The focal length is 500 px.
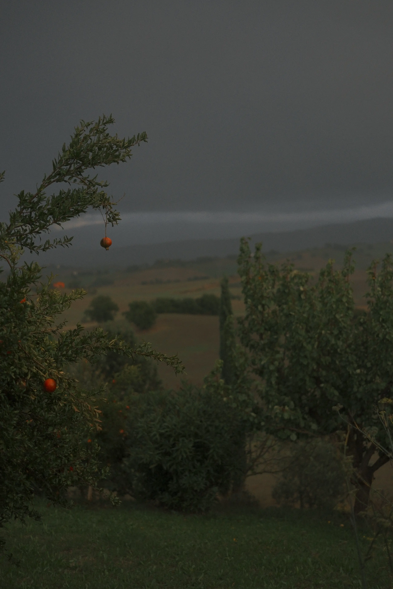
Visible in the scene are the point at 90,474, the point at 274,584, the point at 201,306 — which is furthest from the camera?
the point at 201,306

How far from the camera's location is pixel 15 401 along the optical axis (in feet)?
11.5

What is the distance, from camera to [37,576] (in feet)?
20.0

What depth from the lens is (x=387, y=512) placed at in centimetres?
477

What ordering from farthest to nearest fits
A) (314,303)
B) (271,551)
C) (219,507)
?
(219,507) > (314,303) > (271,551)

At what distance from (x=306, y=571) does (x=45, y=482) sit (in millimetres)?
4444

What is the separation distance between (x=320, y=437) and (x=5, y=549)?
7.67 metres

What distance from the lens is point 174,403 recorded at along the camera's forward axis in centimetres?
1148

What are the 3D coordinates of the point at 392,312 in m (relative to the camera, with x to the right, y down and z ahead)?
(3.68, 0.34, 9.40)

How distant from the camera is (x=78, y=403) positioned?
11.8ft

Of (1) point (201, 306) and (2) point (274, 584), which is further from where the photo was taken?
(1) point (201, 306)

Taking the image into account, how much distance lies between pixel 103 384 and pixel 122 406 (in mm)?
8169

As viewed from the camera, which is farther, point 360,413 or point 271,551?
point 360,413

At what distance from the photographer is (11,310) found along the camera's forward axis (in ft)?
10.2

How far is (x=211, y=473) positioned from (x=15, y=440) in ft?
27.0

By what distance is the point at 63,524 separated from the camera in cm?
884

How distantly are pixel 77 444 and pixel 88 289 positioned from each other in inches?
50.8

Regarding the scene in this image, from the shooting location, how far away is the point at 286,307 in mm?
9891

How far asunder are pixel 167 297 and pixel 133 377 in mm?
46312

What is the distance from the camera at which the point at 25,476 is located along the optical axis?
3670mm

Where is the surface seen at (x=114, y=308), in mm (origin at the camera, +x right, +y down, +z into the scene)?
(-8028, 1374, 49062)

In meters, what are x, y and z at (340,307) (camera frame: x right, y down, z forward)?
(2.83, 0.26, 9.87)
